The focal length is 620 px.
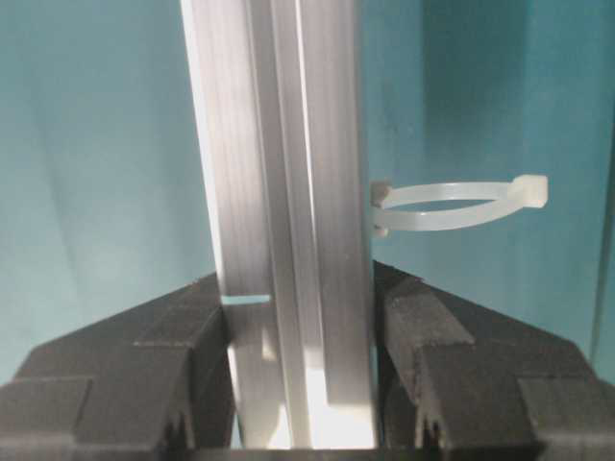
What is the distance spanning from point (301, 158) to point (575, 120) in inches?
11.59

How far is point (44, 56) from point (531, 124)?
0.912ft

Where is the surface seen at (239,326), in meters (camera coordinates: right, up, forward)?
(-0.012, -0.016, 0.116)

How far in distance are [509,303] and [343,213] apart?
317mm

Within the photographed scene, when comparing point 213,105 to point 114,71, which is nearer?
point 213,105

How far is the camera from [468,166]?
1.216 feet

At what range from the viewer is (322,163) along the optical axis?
110mm

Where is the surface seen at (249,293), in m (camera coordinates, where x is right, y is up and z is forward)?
(-0.010, -0.010, 0.115)

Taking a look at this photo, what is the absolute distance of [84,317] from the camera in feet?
1.332

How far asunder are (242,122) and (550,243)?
32.1cm

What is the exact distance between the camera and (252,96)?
0.350 ft

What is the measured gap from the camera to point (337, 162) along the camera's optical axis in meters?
0.110

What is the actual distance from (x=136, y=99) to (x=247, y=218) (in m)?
0.276

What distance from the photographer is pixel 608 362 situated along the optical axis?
40.9 cm

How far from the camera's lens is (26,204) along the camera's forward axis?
1.231 ft

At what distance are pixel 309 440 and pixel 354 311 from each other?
0.029 meters

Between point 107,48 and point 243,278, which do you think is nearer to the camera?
point 243,278

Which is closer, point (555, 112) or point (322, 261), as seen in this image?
point (322, 261)

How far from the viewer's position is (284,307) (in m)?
0.116

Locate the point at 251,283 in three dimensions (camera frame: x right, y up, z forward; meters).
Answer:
(-0.010, -0.008, 0.114)

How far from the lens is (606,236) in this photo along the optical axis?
378 mm
